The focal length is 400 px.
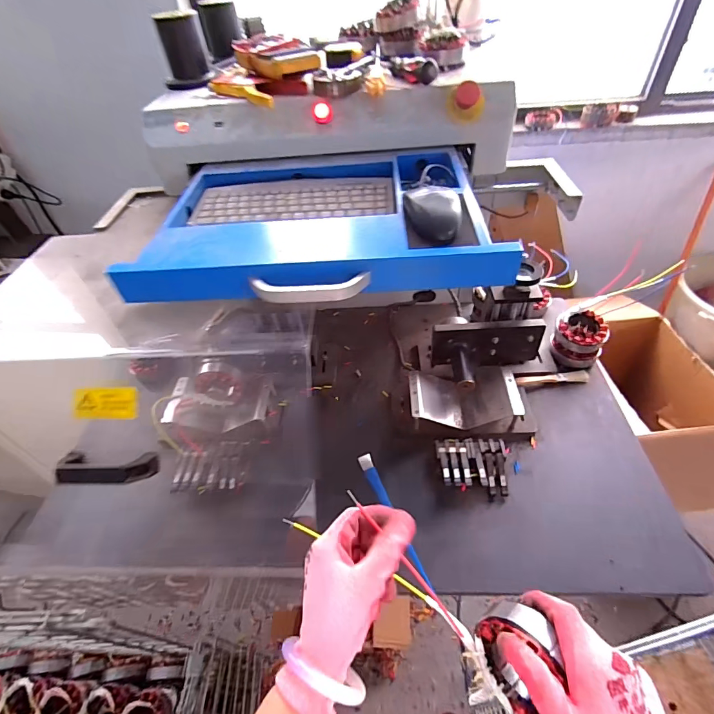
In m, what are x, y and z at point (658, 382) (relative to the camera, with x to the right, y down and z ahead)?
(0.960, 0.079, 1.258)

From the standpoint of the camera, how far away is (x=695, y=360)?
111.0 centimetres

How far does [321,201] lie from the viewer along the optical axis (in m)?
0.578

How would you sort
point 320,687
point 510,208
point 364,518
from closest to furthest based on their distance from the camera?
point 320,687, point 364,518, point 510,208

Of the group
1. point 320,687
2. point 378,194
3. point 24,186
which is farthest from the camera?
point 24,186

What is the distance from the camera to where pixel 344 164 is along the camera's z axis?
63.5cm

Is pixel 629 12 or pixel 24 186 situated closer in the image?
pixel 629 12

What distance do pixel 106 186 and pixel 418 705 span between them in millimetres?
2321

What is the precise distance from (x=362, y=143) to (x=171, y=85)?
37.7 centimetres

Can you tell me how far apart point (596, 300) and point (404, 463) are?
0.474 meters

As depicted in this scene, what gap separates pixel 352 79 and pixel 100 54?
1730mm

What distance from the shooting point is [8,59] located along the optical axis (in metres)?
1.431

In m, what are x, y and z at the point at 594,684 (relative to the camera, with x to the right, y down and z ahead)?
(0.165, 0.227, 0.279)

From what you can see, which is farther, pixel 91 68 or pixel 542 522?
pixel 91 68

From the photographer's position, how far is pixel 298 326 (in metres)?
0.756

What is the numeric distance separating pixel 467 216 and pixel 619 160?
117.7cm

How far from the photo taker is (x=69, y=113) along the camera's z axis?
1.666 metres

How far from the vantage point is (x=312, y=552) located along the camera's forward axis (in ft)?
1.089

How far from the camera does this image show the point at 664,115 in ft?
3.907

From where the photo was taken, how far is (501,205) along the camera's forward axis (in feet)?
2.441

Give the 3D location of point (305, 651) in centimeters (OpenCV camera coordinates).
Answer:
(-3.8, 21.7, 29.7)

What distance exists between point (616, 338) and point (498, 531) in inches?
42.15
